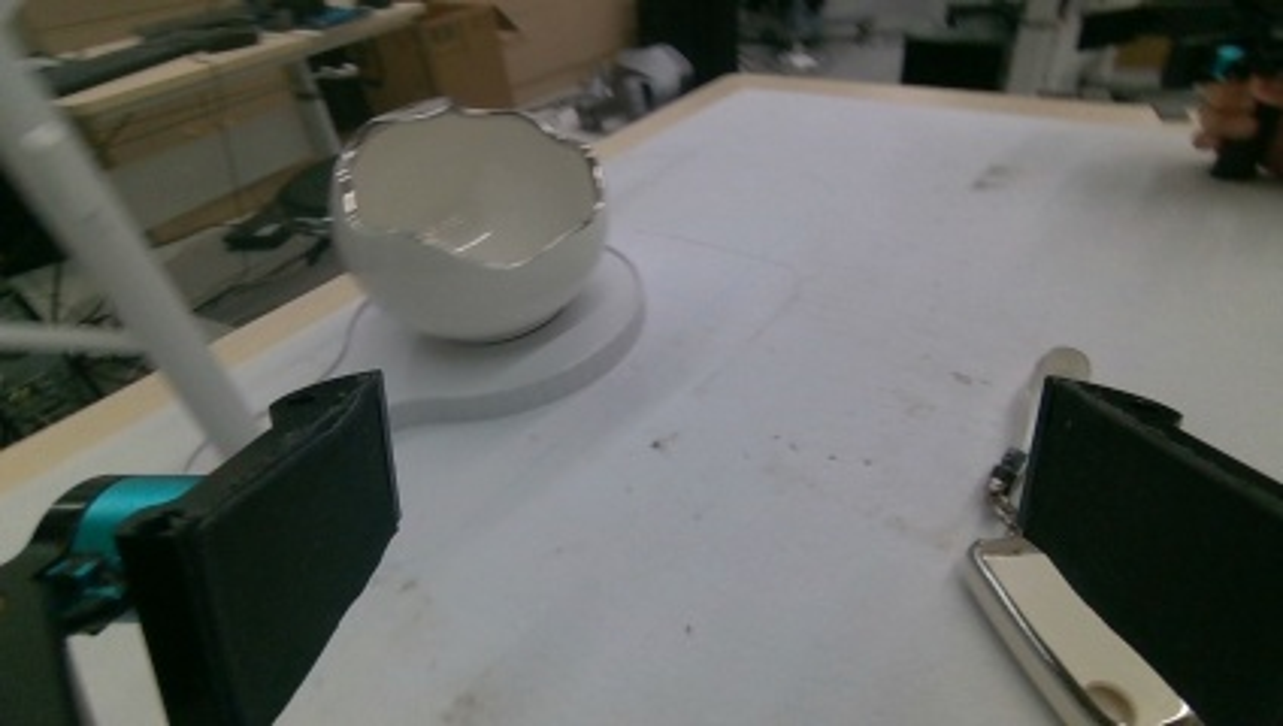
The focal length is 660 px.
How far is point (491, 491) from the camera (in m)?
0.279
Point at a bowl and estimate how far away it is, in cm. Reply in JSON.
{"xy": [467, 219], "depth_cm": 38.2}
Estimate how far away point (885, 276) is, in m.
0.384
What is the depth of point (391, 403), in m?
0.312
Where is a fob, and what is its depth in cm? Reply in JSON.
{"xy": [1060, 651], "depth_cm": 19.3}
